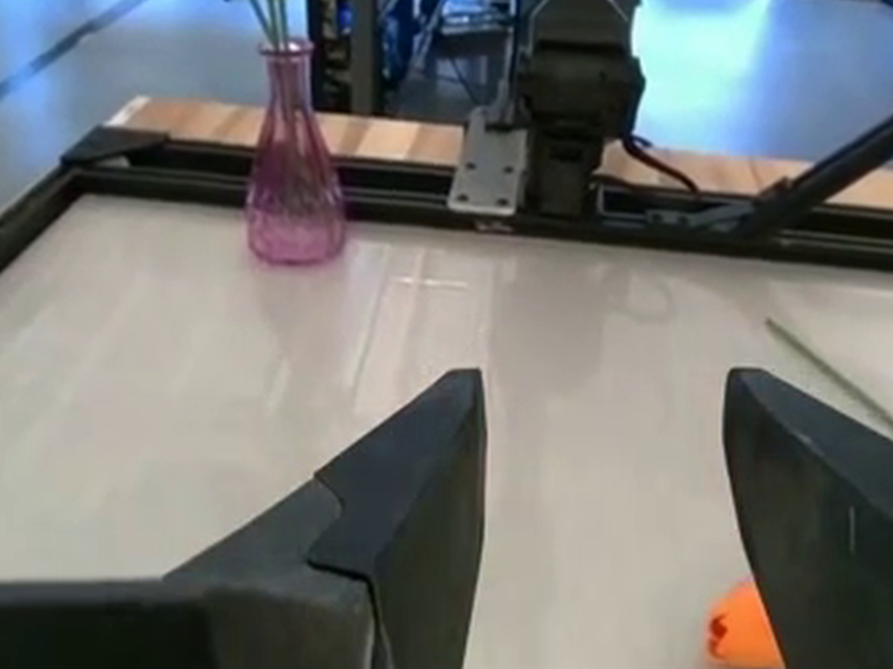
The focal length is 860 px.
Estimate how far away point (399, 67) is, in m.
2.614
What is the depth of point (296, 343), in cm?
51.7
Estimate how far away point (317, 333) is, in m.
0.526
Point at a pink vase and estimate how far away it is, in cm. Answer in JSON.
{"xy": [293, 201], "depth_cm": 56.8}
